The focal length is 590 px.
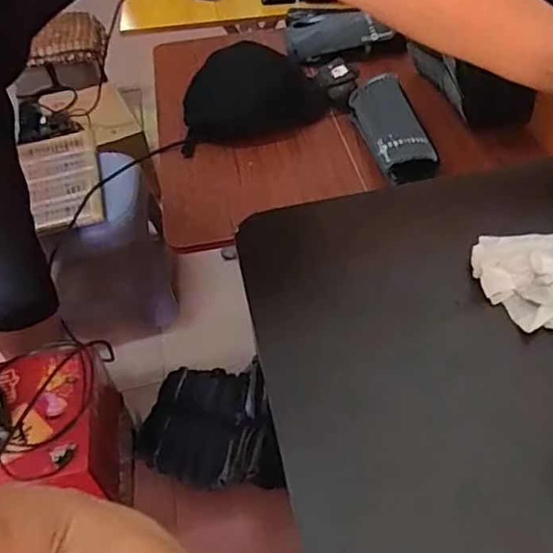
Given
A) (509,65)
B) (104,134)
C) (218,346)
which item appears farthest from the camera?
(104,134)

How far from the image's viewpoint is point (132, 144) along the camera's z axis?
1.61 m

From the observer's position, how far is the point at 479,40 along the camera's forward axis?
1.560ft

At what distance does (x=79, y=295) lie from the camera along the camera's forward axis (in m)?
1.41

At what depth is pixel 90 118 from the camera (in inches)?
64.58

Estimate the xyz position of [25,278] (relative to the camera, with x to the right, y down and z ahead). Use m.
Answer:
(-0.401, 0.001, 0.967)

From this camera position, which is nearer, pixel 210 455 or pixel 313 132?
pixel 313 132

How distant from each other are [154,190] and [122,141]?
179 mm

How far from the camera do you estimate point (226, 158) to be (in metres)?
0.93

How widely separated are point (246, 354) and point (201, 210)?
47.3cm

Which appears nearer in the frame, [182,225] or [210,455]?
[182,225]

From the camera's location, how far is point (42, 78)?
5.887ft

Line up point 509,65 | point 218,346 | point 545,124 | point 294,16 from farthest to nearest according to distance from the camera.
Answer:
point 218,346, point 294,16, point 545,124, point 509,65

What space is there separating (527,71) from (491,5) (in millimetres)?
66

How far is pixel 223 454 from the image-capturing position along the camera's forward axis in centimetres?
115.5

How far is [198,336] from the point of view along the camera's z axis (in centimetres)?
135.7

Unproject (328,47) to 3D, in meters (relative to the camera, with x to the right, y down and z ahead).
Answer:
(0.099, -0.436, 1.084)

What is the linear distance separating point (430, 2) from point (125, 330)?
43.34 inches

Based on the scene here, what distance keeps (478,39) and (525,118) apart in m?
0.50

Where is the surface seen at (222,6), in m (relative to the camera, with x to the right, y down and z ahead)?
(-0.142, -0.707, 1.498)

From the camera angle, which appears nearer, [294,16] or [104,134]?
[294,16]

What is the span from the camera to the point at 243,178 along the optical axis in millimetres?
931

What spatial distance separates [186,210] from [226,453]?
19.19 inches
